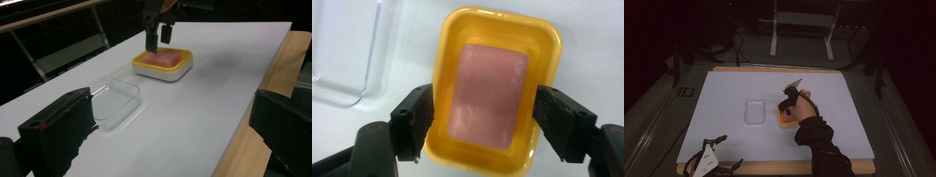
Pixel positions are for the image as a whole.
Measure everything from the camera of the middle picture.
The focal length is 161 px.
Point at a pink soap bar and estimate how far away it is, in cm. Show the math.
Location: (488, 96)
Edge pixels: (477, 143), (496, 48)
Apparent size = √((496 - 477)² + (143 - 48)²) = 97 px
Actual size ≈ 7.4 cm
Depth = focal length × actual size / apparent size = 161 × 7.4 / 97 = 12.3 cm
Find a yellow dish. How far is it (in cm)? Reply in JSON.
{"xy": [496, 18], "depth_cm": 12.0}
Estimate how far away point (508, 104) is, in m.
0.12
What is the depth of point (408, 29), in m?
0.16
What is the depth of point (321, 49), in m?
0.18
